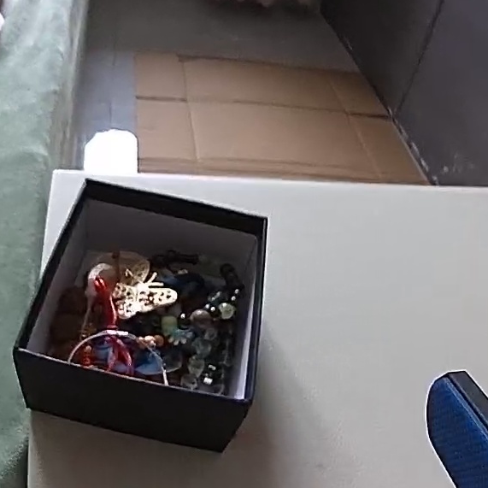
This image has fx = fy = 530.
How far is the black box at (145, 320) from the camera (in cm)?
27.7
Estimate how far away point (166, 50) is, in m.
1.43
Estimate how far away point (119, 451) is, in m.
0.24
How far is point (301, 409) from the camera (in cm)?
27.1
